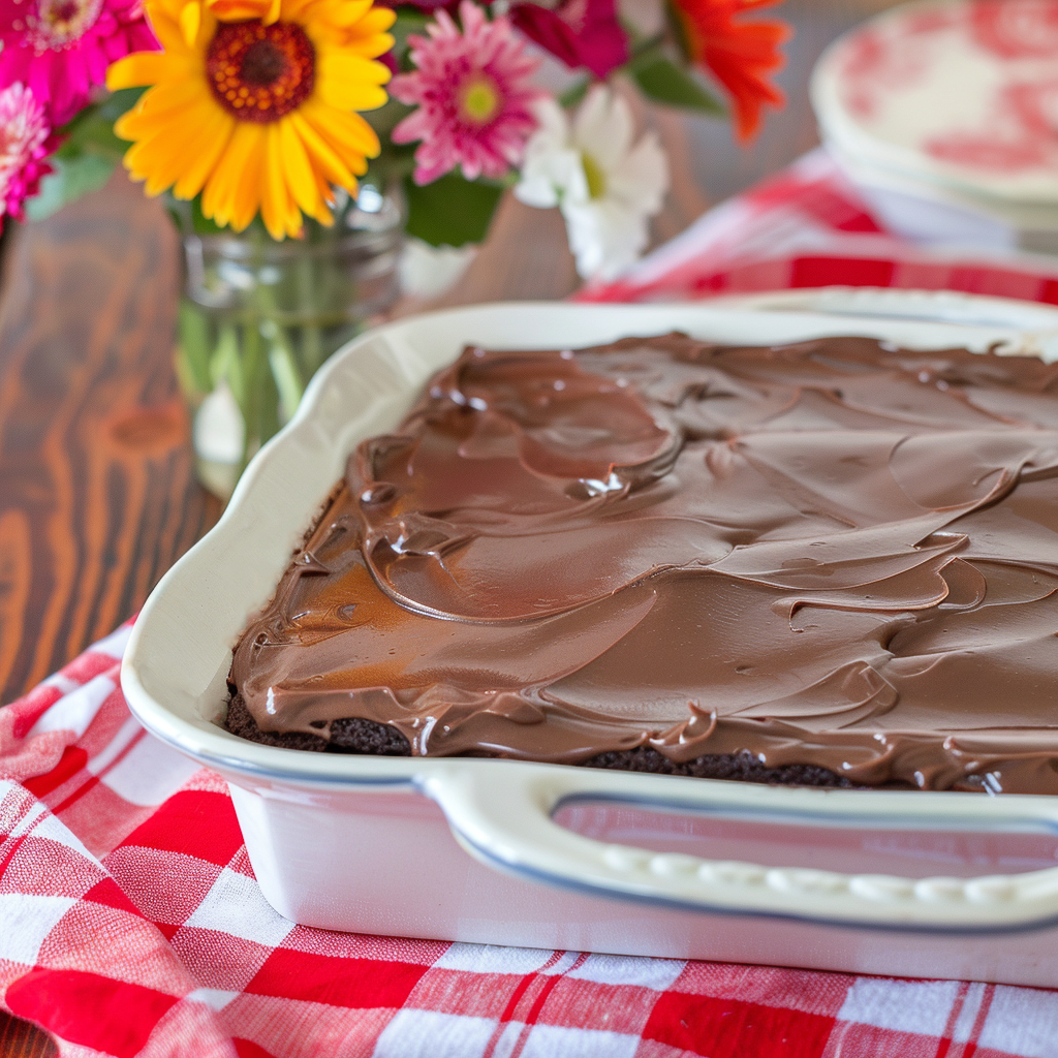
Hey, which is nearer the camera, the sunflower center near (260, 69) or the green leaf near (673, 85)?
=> the sunflower center
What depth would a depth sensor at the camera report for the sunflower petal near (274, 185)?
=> 24.0 in
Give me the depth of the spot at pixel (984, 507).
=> 23.0 in
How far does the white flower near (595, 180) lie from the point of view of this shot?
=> 27.0 in
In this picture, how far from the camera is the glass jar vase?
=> 26.8 in
